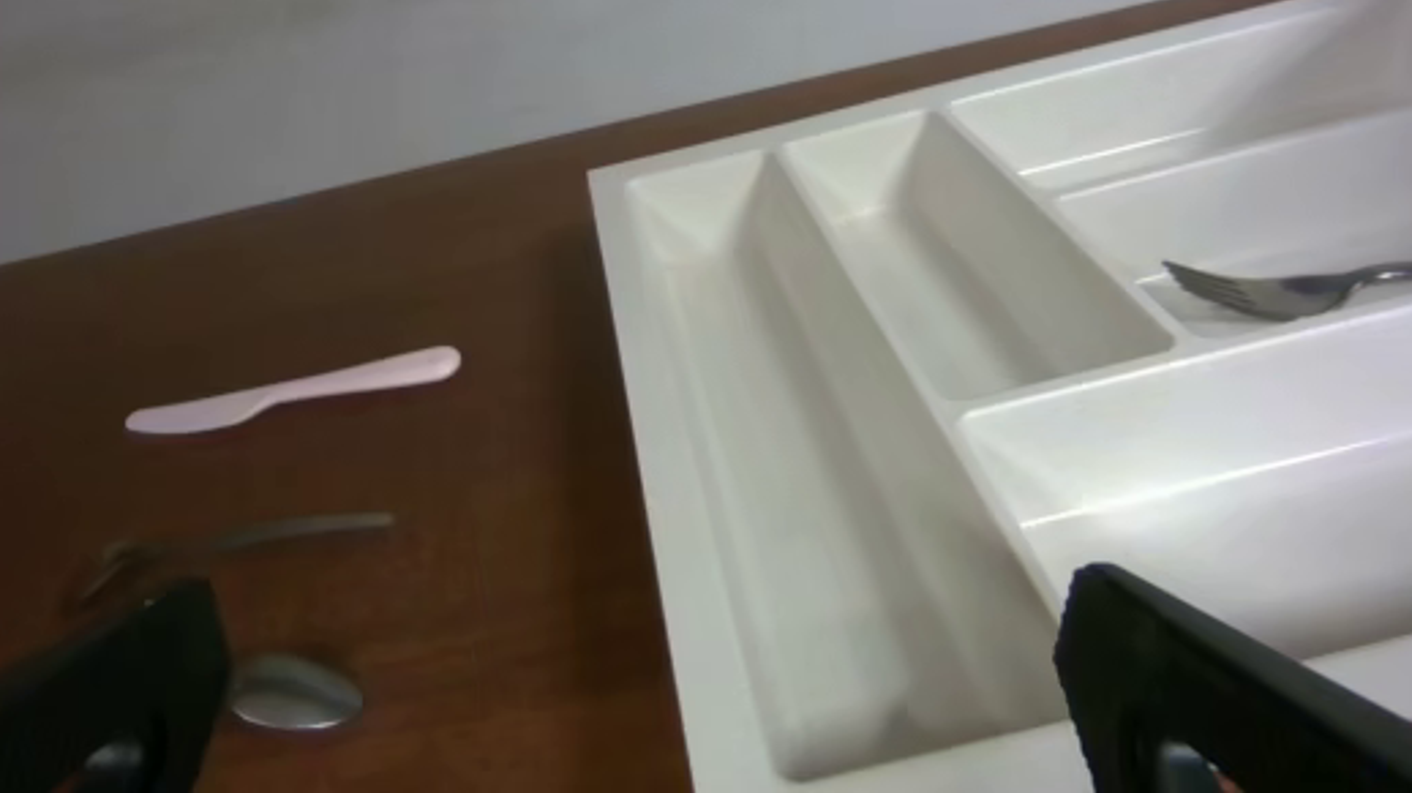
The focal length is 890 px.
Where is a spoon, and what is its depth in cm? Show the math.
Pixel: (293, 696)
Endpoints: (297, 658), (297, 728)
Size in the image = 728 - 658 = 70 px
True size ~ 2.2 cm
Distance = focal length * true size / size in the image = 890 * 2.2 / 70 = 28.0 cm
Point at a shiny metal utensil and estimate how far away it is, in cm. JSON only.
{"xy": [1236, 292], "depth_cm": 34.3}
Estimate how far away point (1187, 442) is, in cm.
27.8
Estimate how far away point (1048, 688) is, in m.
0.23
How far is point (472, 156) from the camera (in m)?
0.61
